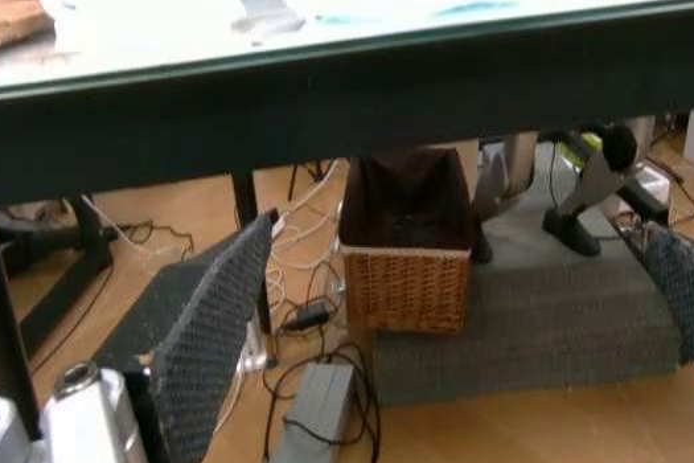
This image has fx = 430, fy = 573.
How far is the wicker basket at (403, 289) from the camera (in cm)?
105.7
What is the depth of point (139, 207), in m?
2.118
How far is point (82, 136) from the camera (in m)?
0.199
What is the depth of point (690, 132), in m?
1.958
